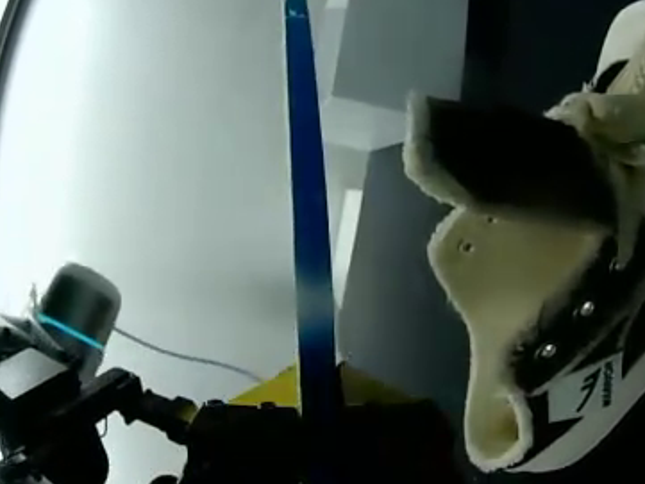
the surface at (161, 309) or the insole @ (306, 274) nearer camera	the insole @ (306, 274)
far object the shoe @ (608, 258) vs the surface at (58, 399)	the surface at (58, 399)
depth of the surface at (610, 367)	0.11 metres
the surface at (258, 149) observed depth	1.46 metres
